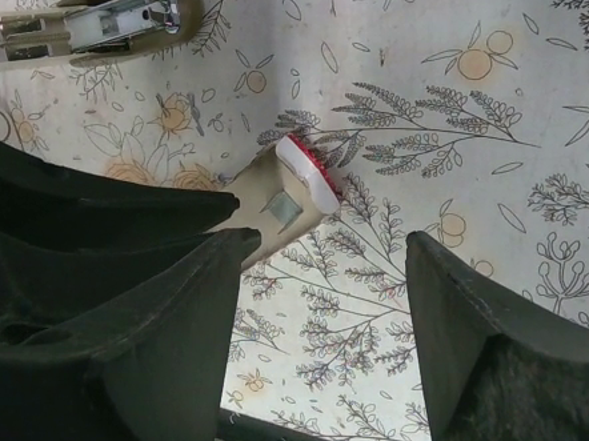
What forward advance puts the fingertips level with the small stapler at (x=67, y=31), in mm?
About 113 millimetres
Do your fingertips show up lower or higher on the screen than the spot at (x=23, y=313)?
Higher
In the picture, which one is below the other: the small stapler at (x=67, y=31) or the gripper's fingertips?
The gripper's fingertips
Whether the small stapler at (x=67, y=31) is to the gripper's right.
No
